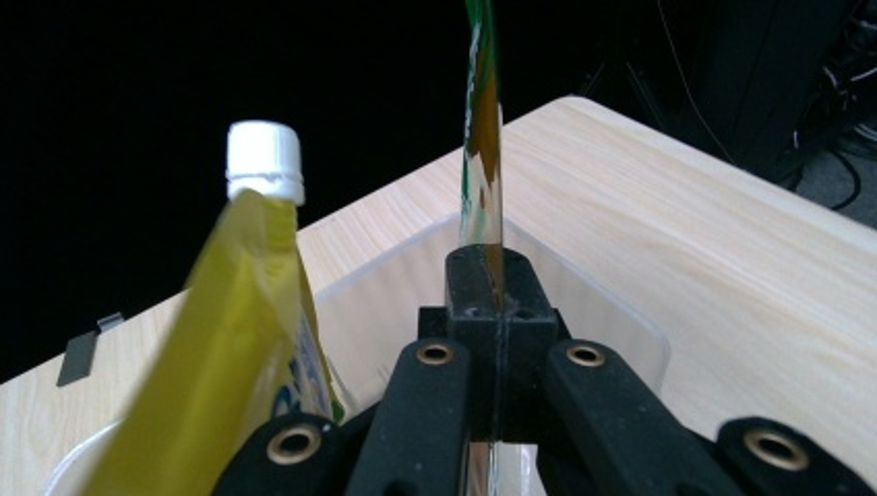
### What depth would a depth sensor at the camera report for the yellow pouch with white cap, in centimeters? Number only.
8.9

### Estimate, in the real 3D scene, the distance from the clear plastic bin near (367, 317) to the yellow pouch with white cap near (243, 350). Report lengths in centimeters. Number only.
15.9

